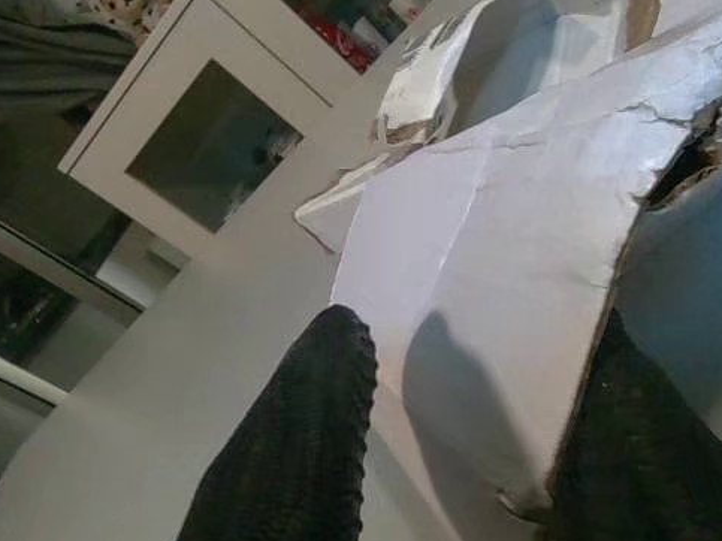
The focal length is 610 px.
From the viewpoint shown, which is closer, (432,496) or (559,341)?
(559,341)

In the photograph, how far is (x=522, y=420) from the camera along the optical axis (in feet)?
0.25

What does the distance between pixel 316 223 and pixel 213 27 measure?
742mm

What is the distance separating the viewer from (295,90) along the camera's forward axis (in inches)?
35.76

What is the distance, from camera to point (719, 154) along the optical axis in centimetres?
7.3

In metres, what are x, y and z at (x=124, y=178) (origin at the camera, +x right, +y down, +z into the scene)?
(-0.359, -0.140, 0.965)

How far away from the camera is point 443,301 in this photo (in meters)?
0.11

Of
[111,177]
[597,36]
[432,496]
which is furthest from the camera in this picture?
[111,177]

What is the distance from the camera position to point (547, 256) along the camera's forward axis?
0.08 m

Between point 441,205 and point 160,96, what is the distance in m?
0.87

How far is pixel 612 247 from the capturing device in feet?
0.23

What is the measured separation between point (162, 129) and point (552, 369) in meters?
0.97

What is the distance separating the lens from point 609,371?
6.7cm

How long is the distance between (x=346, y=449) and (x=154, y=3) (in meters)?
1.21

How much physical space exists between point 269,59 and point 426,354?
852 millimetres

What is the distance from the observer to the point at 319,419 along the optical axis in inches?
2.87

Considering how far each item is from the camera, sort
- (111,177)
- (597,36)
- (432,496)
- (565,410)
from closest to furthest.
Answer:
(565,410), (432,496), (597,36), (111,177)

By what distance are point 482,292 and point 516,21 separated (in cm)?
14.8

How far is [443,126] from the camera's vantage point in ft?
0.66

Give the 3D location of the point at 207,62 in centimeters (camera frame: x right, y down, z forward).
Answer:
(-21.9, -29.8, 90.0)

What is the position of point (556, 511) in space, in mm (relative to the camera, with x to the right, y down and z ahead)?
(23, 28, 68)

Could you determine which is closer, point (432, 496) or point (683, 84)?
point (683, 84)
